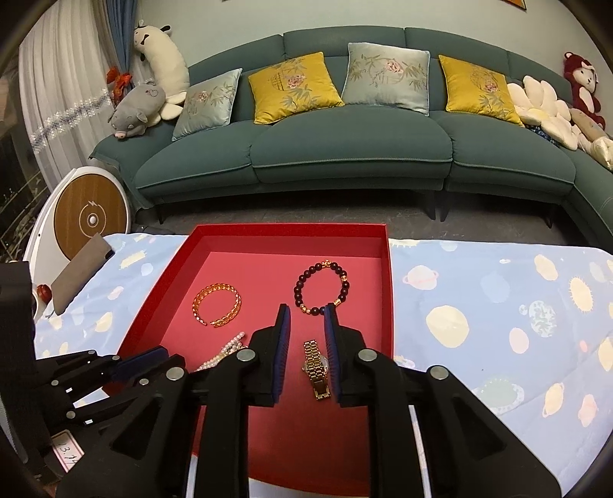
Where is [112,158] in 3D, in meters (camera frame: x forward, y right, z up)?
(0.870, -1.035, 0.484)

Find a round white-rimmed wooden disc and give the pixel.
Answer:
[90,220]

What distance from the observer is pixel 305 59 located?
92.7 centimetres

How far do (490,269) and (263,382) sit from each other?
0.943 feet

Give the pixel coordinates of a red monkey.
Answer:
[582, 90]

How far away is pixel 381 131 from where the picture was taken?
68.9 cm

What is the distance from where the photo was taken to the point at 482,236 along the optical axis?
0.769 m

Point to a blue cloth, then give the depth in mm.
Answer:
[498,307], 187 mm

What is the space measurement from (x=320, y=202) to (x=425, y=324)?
0.942m

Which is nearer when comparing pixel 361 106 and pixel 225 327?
pixel 225 327

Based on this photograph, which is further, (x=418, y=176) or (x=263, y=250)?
(x=418, y=176)

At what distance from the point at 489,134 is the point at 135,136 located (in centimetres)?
166.2

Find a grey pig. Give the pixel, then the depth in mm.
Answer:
(134, 113), 825 mm

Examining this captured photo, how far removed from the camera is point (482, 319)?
0.184m

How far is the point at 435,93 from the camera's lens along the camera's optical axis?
84.2cm

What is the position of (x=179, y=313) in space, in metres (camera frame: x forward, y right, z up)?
(0.249, -0.155, -0.079)

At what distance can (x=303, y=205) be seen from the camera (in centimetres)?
109.8

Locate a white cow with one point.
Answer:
[163,58]

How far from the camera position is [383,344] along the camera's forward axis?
0.589 feet

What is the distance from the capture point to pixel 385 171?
0.710 metres

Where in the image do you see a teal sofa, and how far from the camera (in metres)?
(345, 146), 0.700 metres

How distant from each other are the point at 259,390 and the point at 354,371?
3.1 cm
